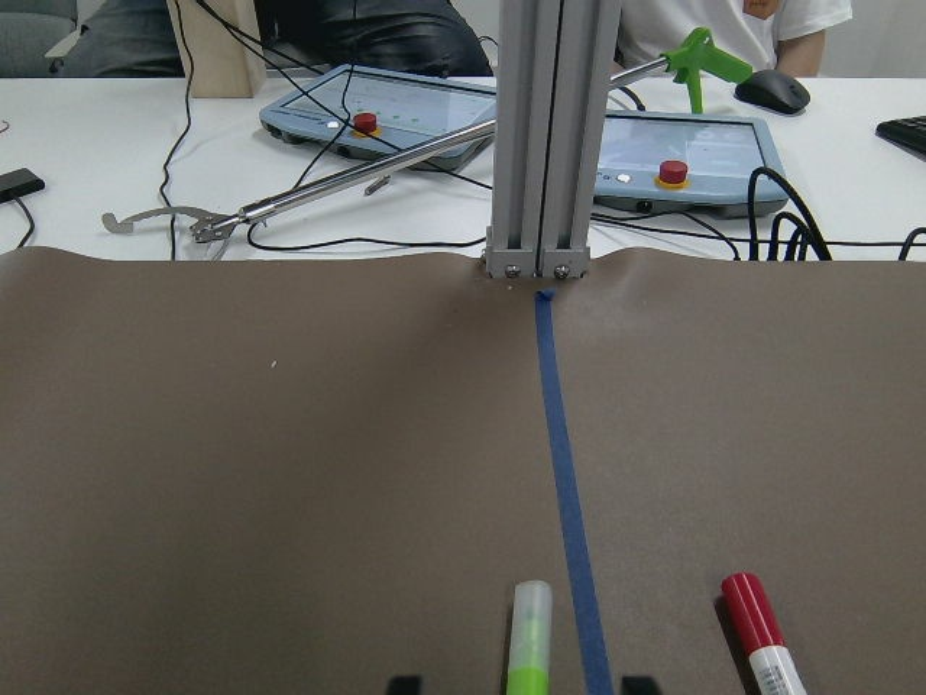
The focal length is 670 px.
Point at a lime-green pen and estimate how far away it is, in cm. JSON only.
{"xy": [528, 655], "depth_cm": 25.6}
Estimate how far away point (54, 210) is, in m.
0.746
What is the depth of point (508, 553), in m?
0.298
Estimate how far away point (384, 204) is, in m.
0.759
